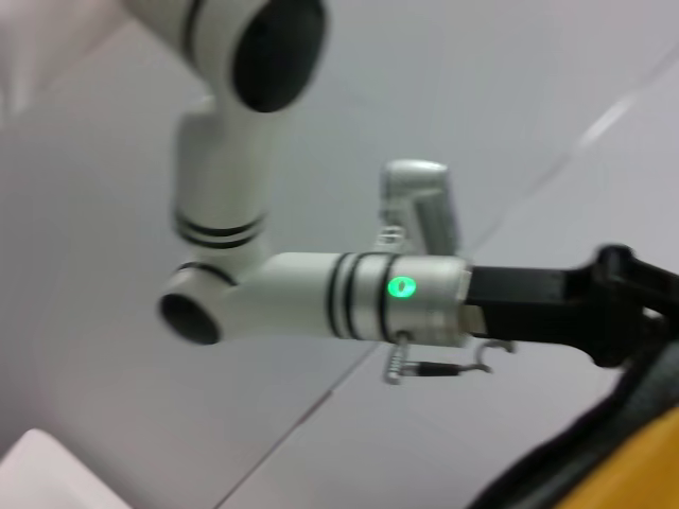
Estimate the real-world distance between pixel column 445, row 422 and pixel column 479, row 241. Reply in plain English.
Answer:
My estimate is 18.9cm.
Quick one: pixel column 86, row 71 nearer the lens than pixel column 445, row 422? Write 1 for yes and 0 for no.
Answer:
1
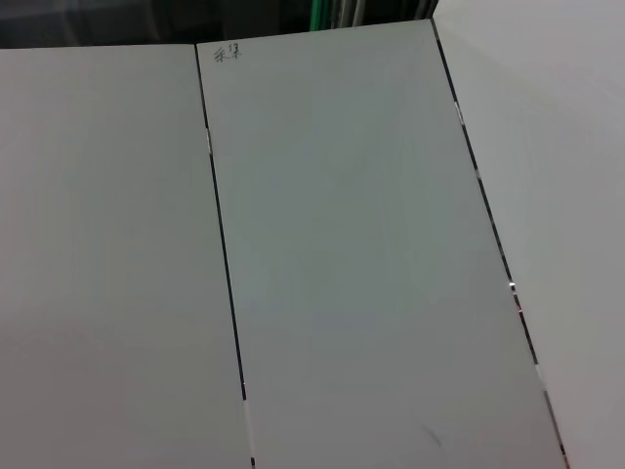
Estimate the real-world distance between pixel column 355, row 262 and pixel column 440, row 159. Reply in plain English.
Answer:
My estimate is 19.6cm.
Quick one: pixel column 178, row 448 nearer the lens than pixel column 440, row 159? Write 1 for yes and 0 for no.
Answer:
1
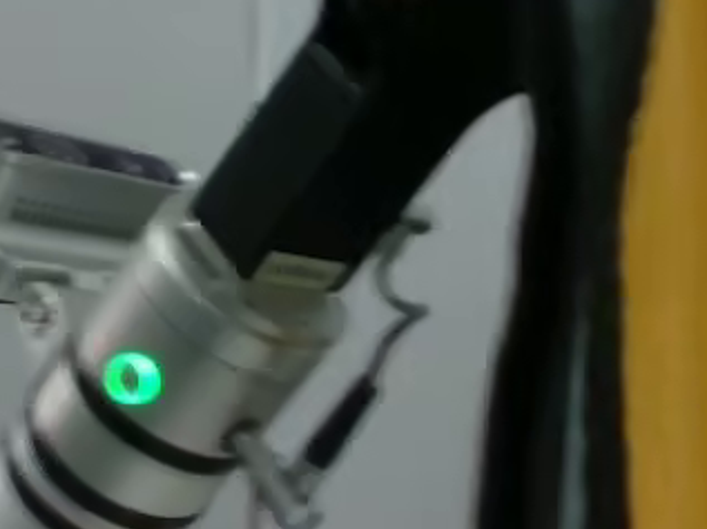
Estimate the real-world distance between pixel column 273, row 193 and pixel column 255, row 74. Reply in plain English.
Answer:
My estimate is 31.3cm.
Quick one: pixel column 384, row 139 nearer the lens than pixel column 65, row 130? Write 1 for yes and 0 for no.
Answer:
1
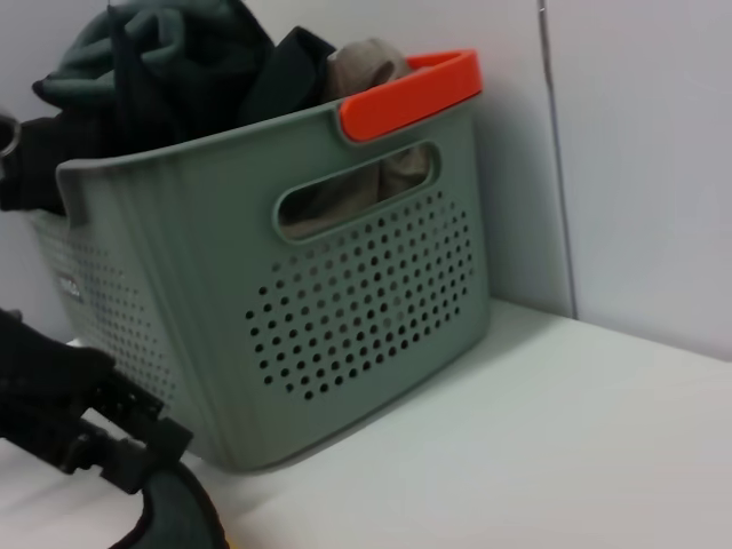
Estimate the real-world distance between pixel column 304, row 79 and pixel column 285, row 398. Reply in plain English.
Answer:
My estimate is 19.0cm.
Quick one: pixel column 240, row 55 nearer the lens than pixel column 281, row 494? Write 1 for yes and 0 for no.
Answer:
0
